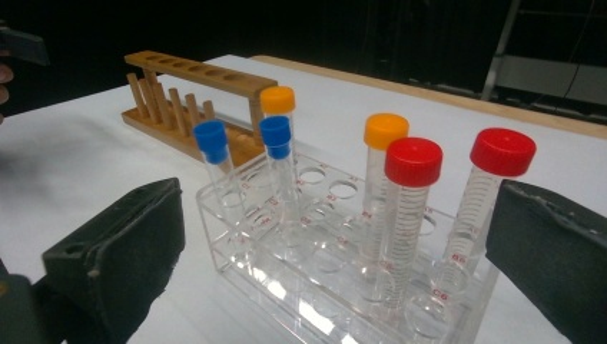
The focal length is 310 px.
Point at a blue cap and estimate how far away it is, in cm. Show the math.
Position in the image: (209, 131)
Edges: (206, 122), (221, 161)
Apparent span = √((221 − 206)² + (161 − 122)²) = 42 px
Actual span ≈ 2.2 cm
Depth = focal length × actual span ÷ apparent span = 310 × 2.2 ÷ 42 = 16.2 cm
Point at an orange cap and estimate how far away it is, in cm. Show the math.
Position in the image: (387, 128)
Edges: (365, 131), (407, 131)
Apparent span = 407 − 365 = 42 px
Actual span ≈ 1.9 cm
Depth = focal length × actual span ÷ apparent span = 310 × 1.9 ÷ 42 = 14.0 cm
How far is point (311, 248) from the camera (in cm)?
15.7
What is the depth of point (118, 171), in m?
0.34
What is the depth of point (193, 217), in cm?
27.6
